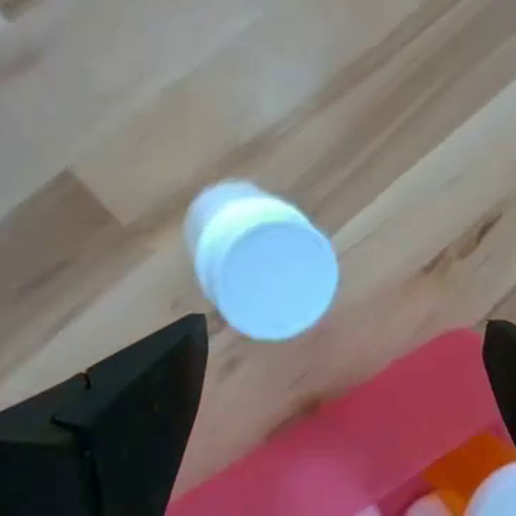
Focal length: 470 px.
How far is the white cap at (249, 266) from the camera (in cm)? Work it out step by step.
True size ≈ 3.5 cm
Edges: (212, 301), (304, 215)
Size in pixels = √((304 - 212)² + (301 - 215)²) = 126 px
Distance from the camera = focal length · true size / size in pixels = 470 · 3.5 / 126 = 13.1 cm
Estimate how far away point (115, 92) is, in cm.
16.5
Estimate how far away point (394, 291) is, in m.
0.23
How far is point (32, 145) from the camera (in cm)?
16.1
